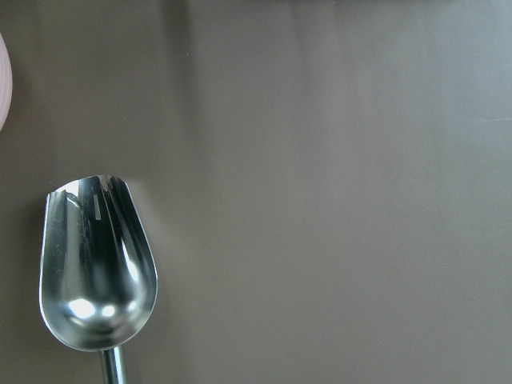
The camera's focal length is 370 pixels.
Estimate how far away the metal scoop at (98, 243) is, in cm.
31.0
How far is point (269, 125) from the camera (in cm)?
35.0
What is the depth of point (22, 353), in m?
0.34
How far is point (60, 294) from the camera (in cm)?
30.5
